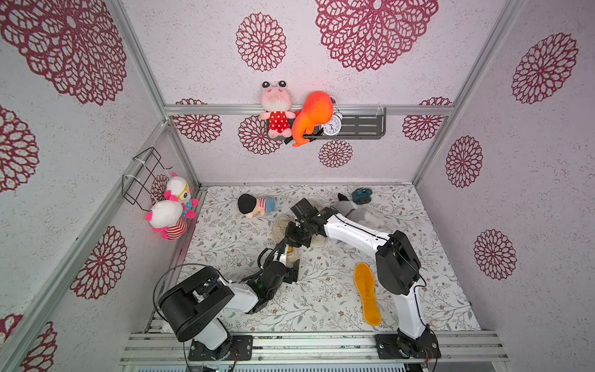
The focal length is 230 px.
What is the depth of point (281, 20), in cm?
73.5
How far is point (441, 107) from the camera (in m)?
0.959
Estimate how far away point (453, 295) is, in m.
0.870
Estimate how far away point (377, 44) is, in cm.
78.6
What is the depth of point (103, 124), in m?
0.669
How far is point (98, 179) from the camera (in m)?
0.652
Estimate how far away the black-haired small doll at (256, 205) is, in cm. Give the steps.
Actual span ≈ 17.3 cm
Edge pixels: (237, 205), (275, 205)
Span in pixels = 275 − 237 = 38 px
Distance from the camera = focal length × actual span / span in pixels = 230 × 17.3 / 38 = 104.7 cm
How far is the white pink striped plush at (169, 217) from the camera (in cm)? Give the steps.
Actual span ≈ 15.7 cm
Edge pixels: (155, 203), (183, 231)
Span in pixels = √((183 − 155)² + (231 − 203)²) = 40 px
Distance from the camera = focal length × actual span / span in pixels = 230 × 15.7 / 40 = 90.3 cm
